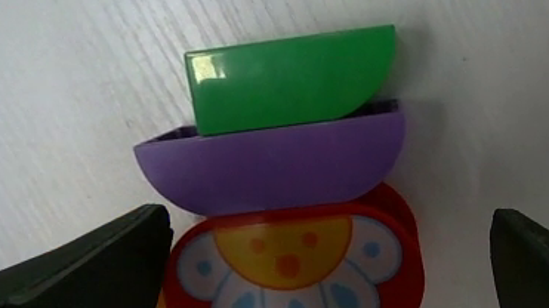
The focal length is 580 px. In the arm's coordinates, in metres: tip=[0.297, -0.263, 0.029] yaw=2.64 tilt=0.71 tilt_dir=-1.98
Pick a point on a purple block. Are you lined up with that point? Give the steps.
Purple block: at (327, 162)
Where the gripper would land if lowered straight down: (327, 222)
Offset right in the picture: about 0.002 m
Offset up in the picture: about 0.018 m
Picture right, in the arm's axes = (cos(yaw), sin(yaw)) = (cos(2.64), sin(2.64)) = (-0.877, 0.481)
Picture up, in the arm's axes = (-sin(yaw), cos(yaw)) = (-0.481, -0.877)
Move = offset right * picture right + offset up * picture up = 0.002 * (-0.877, 0.481) + 0.018 * (-0.481, -0.877) = (-0.010, -0.015) m
New position = tip + move = (0.297, -0.263) + (-0.010, -0.015) = (0.287, -0.278) m
Length of the move = sqrt((-0.010)^2 + (-0.015)^2) = 0.018 m
Lined up (within 0.02 m)? 0.018 < 0.02, so yes
